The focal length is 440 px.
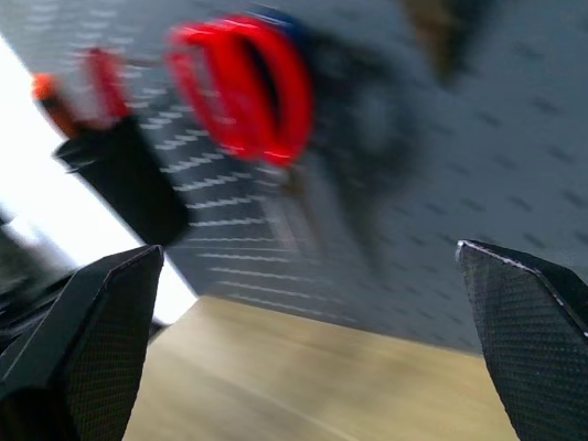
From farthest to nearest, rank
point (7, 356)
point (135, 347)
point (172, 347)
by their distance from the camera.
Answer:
point (172, 347) → point (135, 347) → point (7, 356)

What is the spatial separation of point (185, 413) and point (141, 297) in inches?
16.55

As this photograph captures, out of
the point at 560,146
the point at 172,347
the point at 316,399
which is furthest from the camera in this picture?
the point at 172,347

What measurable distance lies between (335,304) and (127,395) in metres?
0.371

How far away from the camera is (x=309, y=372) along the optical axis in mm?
406

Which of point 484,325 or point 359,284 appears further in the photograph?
point 359,284

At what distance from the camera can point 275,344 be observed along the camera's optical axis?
46.9 cm

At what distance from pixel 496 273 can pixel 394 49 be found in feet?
0.529

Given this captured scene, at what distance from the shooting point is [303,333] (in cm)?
45.9

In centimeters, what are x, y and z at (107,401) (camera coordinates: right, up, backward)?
(-3.0, -2.9, -6.7)

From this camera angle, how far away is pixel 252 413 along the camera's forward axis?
400 millimetres

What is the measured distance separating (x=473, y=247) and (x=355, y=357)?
31.1 centimetres

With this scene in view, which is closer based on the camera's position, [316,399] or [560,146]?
[560,146]

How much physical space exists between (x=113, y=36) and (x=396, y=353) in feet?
1.187

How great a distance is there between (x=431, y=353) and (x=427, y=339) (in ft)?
0.063

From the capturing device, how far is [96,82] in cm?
31.1

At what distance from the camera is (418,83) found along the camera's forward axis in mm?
225

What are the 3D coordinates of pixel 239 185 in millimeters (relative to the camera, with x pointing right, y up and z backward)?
(-50, 32, -395)

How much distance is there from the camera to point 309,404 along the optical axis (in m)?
0.373

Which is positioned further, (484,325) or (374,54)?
(374,54)

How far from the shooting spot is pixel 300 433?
35.1 cm

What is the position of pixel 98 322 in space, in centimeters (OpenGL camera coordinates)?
(-3.0, -1.6, -6.6)

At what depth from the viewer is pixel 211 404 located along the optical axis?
443 mm
